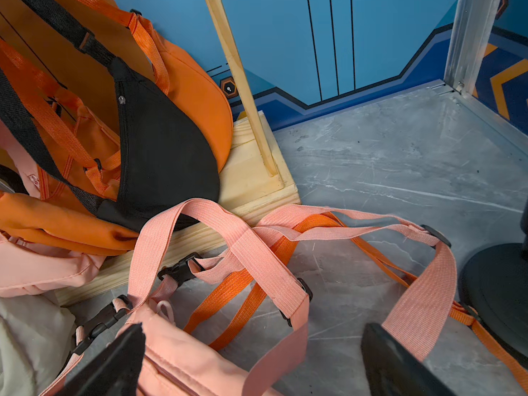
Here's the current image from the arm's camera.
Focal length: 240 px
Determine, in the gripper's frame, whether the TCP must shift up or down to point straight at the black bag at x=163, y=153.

down

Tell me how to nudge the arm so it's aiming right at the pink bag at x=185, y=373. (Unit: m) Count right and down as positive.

[-0.064, 0.146]

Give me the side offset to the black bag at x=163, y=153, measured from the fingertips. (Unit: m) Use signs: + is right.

-0.159

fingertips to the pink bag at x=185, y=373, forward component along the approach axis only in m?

0.069

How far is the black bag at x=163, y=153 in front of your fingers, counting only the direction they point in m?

0.339

